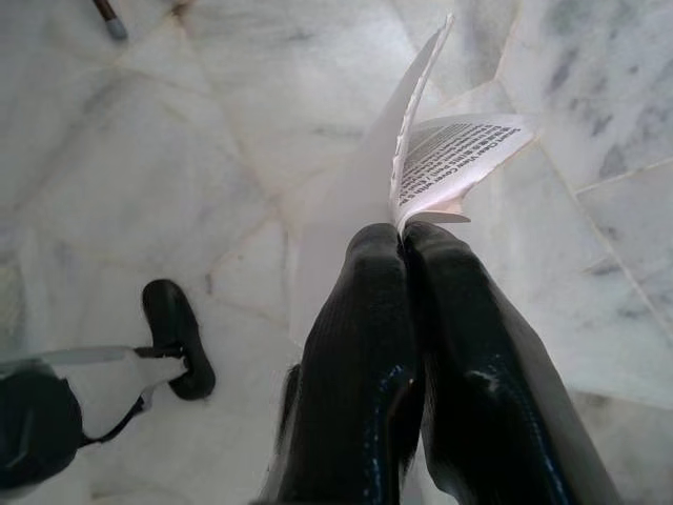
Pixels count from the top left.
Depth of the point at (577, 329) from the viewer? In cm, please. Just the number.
64.8
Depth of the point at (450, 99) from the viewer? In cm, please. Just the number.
65.7
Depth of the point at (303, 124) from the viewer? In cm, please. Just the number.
67.7
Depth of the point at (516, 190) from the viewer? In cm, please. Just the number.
65.4
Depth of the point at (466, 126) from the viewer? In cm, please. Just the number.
14.3
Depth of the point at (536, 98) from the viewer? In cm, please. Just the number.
64.7
